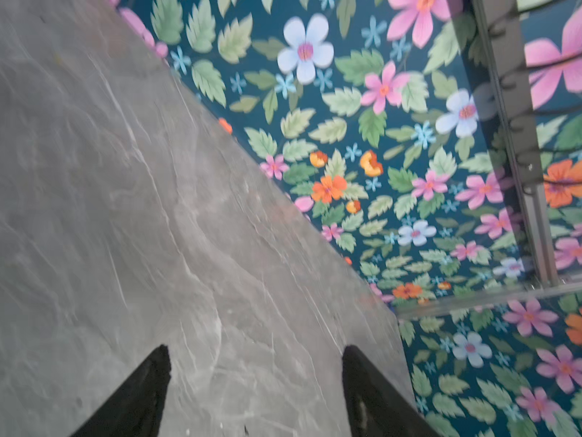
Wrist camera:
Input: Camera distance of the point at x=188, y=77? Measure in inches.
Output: 16.4 inches
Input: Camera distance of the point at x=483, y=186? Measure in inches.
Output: 22.7 inches
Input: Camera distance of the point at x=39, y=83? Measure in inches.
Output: 8.1 inches
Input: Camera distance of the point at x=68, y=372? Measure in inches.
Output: 6.1 inches
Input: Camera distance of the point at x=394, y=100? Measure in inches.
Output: 17.9 inches
